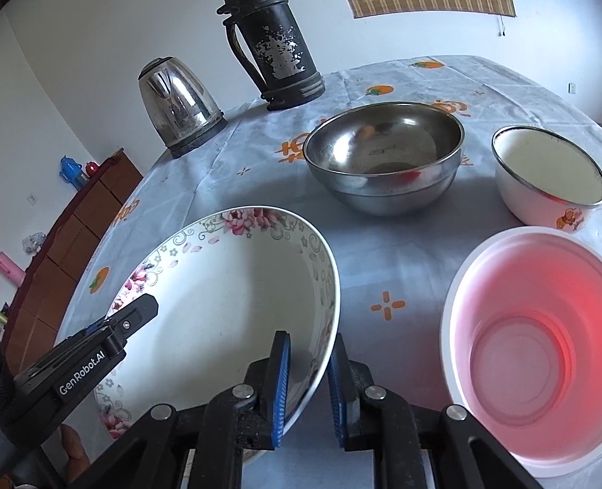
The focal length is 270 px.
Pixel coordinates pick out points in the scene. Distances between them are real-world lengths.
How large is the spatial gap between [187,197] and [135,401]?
31.4cm

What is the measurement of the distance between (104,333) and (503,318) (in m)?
0.218

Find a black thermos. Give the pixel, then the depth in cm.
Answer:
[274, 45], 40.3 cm

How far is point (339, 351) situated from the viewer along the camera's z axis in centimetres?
9.7

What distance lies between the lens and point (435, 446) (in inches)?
2.17

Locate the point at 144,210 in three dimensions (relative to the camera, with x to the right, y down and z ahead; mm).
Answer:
(-290, -69, 437)

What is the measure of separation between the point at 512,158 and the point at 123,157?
105.82 inches

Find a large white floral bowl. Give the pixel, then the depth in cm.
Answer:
(232, 302), 17.2 cm

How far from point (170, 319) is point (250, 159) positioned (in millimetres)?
278

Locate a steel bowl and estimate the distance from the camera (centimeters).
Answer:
(383, 162), 21.5 centimeters

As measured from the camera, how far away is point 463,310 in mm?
102

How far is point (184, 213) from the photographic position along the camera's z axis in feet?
1.149

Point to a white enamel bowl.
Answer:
[549, 173]

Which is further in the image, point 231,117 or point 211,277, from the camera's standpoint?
point 231,117

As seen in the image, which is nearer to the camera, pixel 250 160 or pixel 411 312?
pixel 411 312

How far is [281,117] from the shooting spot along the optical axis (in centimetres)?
46.9

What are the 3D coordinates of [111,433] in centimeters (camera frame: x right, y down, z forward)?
(-11.3, 10.6, 9.7)

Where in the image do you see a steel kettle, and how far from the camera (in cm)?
(178, 101), 49.9 cm

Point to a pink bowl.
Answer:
(542, 341)

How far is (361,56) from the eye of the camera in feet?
4.577

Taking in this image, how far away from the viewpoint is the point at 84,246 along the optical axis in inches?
60.68

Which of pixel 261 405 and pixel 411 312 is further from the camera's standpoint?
pixel 411 312

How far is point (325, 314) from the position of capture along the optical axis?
12.2 cm
